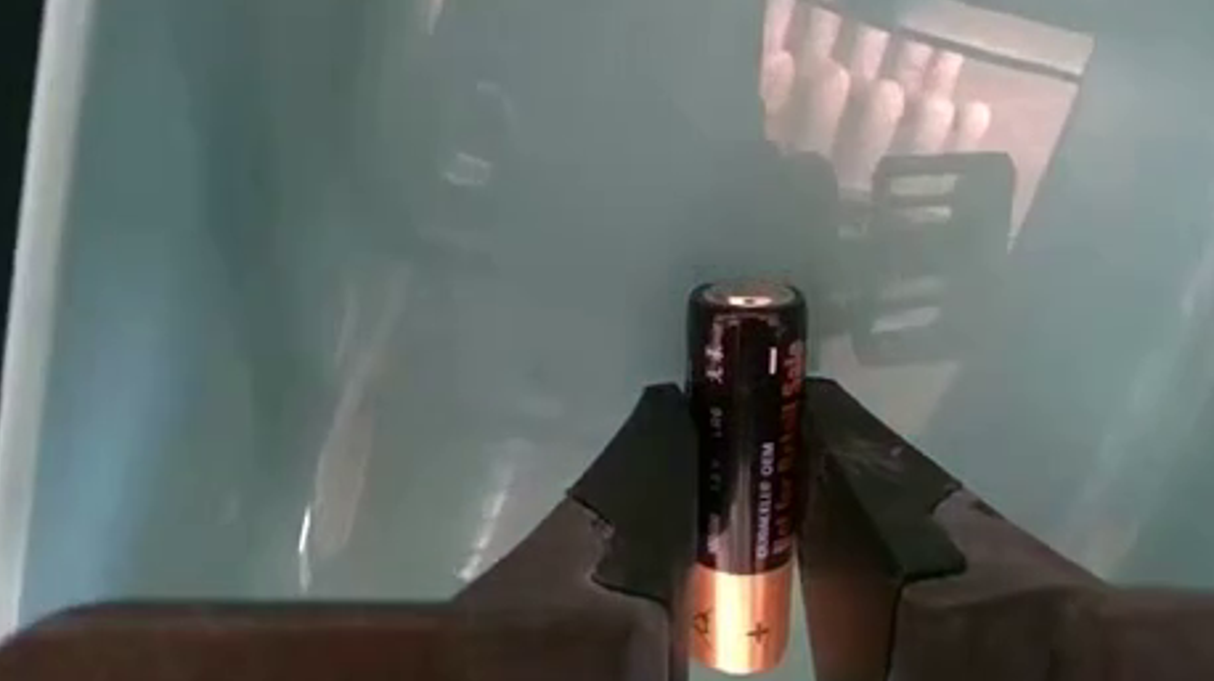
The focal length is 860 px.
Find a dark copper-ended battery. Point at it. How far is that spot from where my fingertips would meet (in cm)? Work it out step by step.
Where the fingertips would meet: pixel (713, 429), depth ≈ 10.9 cm
Dark copper-ended battery: pixel (746, 340), depth ≈ 9.1 cm
Forward = object depth - fingertip depth = 9.1 - 10.9 = -1.8 cm
Right of the fingertips ≈ 0.2 cm
Down from the fingertips ≈ -1.2 cm
Total distance = sqrt(forward^2 + right^2 + down^2) = sqrt((-1.8)^2 + 0.2^2 + (-1.2)^2) = 2.2 cm
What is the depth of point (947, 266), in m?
0.106
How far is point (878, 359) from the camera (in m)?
0.110
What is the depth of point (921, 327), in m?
0.108
